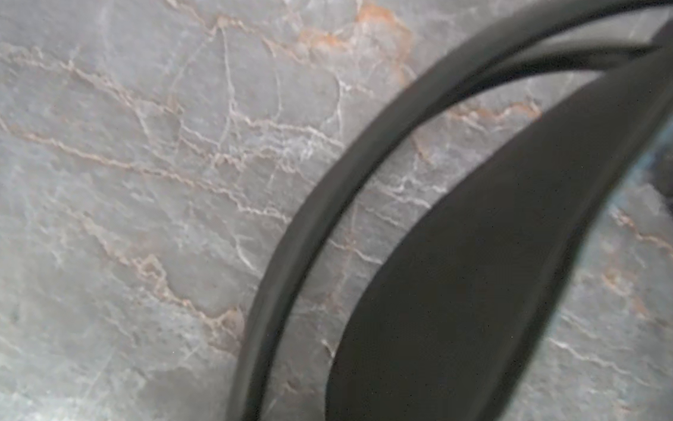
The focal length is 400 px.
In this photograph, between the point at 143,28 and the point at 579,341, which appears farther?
the point at 579,341

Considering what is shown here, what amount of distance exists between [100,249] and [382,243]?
0.232ft

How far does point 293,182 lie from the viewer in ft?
0.338

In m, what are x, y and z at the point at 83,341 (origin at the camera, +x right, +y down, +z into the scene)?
(-0.061, 0.029, 0.088)

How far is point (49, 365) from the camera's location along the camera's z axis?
86mm

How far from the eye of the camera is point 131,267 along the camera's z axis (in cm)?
9.2

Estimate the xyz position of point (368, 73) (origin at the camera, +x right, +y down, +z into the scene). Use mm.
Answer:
(8, -33, 110)

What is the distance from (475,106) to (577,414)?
86 mm

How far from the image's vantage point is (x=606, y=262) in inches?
4.81

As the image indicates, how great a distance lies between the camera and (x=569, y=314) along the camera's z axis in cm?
11.8

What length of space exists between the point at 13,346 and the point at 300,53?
9.7 cm

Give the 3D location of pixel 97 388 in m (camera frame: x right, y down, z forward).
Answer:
(-0.058, 0.040, 0.088)

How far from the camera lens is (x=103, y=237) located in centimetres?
9.1

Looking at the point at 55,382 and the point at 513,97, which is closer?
the point at 55,382

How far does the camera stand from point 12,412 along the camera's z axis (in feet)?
0.273

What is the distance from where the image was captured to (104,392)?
0.289ft

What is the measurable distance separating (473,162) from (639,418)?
0.283ft

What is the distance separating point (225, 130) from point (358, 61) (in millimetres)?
39

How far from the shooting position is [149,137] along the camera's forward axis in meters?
0.096

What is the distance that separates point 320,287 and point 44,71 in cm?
8.2

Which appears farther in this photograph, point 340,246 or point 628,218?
point 628,218
